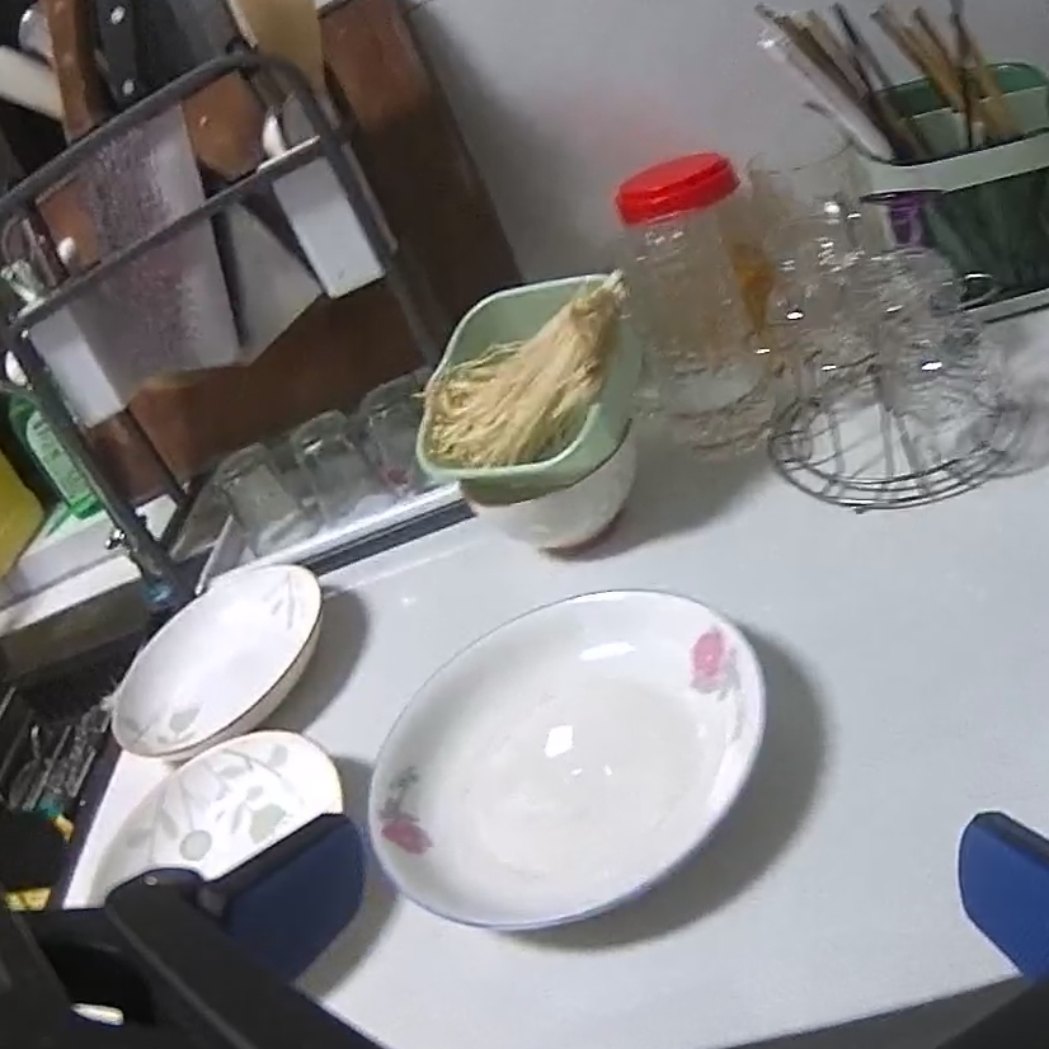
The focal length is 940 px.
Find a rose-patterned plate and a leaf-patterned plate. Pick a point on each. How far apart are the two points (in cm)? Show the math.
Rose-patterned plate: pixel (573, 755), depth: about 46.7 cm
Leaf-patterned plate: pixel (224, 809), depth: about 51.1 cm
Difference across the image: about 22.3 cm
Depth difference = 51.1 - 46.7 = 4.4 cm
Total distance = sqrt(difference across the image^2 + depth difference^2) = sqrt(22.3^2 + 4.4^2) = 22.7 cm
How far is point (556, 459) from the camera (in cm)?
51.9
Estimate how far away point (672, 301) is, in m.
0.571
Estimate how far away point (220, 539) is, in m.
0.767
